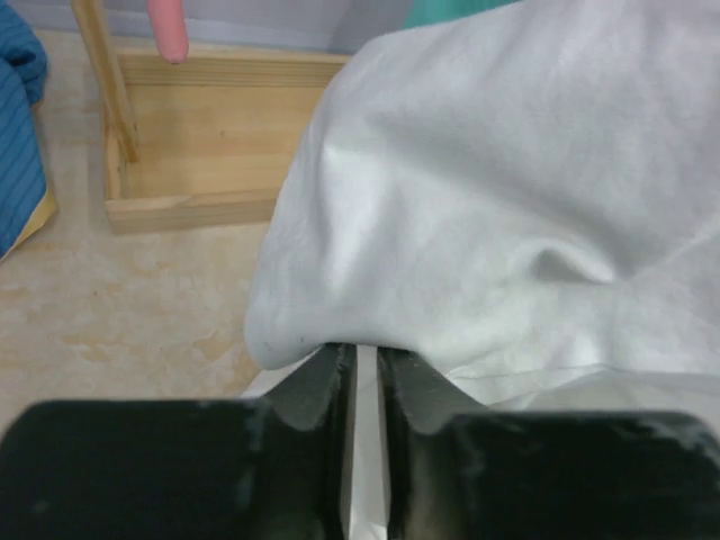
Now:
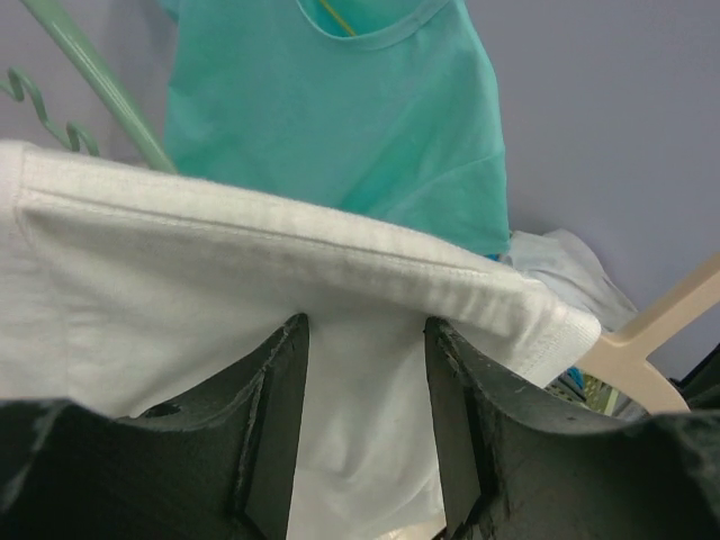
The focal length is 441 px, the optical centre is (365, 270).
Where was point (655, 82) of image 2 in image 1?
out of view
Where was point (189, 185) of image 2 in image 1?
moved
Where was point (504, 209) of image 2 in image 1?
out of view
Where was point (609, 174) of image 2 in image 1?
out of view
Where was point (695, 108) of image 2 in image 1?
out of view
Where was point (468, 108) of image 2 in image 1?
out of view
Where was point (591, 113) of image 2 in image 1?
out of view
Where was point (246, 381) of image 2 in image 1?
on the gripper
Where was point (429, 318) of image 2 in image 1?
moved
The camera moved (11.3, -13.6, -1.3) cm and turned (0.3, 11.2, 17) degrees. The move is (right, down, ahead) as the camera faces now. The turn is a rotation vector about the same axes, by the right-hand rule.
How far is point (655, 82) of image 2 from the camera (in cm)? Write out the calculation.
Match in image 1: out of view, so can't triangulate
Depth by eye ≈ 60.0 cm
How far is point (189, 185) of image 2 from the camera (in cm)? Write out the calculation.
Match in image 1: it moved, so can't triangulate
Depth by eye ≈ 11.6 cm
